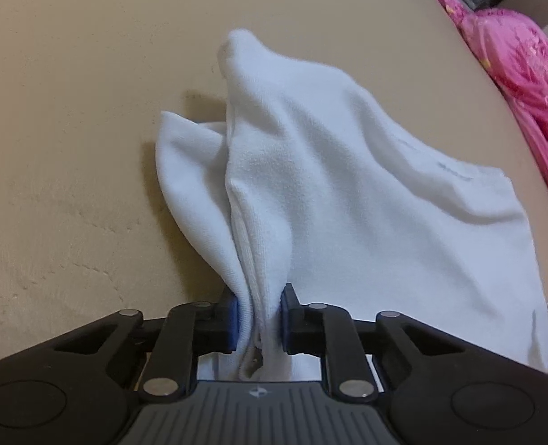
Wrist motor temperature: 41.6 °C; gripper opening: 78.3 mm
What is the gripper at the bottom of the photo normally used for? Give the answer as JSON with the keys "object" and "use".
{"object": "gripper", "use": "grasping and holding things"}

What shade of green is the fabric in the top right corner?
It's pink, not green.

I'm trying to figure out if the tan mattress at (45, 111) or the spot at pixel (457, 23) is closer to the camera. Which?
The closer one is the tan mattress at (45, 111).

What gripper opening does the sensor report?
The sensor reports a gripper opening of 78.3 mm.

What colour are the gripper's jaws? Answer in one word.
Black

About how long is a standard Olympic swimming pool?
A standard Olympic swimming pool is 50 metres long.

Can you measure the spot at pixel (458, 72) to the white garment at (338, 188)? No need to be exact.
approx 70 cm

